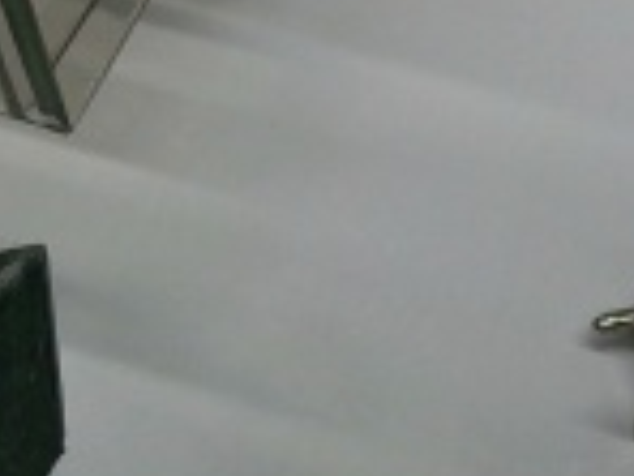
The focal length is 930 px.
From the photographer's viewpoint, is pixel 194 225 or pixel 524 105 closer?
pixel 194 225

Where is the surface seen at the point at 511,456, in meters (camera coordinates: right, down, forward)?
(0.028, 0.031, 0.130)

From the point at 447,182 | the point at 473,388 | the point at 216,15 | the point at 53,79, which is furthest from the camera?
the point at 216,15

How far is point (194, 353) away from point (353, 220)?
35mm

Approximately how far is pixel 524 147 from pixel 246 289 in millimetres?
57

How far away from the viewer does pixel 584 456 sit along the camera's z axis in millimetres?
131

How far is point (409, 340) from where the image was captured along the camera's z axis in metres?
0.14

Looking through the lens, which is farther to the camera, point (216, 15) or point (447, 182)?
point (216, 15)

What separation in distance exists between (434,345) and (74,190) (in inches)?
2.48

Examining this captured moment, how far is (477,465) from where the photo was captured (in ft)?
0.42

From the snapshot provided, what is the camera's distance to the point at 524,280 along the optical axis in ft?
0.48

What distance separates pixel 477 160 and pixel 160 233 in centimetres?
5.6

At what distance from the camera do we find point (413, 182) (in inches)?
6.22

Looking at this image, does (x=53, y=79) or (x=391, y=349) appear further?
(x=391, y=349)

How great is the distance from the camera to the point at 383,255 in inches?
5.87

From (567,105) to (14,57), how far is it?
10.3 cm

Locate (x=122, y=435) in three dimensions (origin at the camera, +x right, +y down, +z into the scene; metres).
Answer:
(-0.026, 0.027, 0.129)

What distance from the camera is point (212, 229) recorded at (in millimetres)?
150

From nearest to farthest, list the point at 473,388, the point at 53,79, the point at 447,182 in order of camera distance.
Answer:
the point at 53,79 → the point at 473,388 → the point at 447,182

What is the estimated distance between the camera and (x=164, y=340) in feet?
0.45

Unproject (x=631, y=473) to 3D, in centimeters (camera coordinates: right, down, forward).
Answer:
(4.4, 3.3, 13.0)

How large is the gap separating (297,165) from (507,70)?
4.7 cm

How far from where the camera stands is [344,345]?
0.14 metres
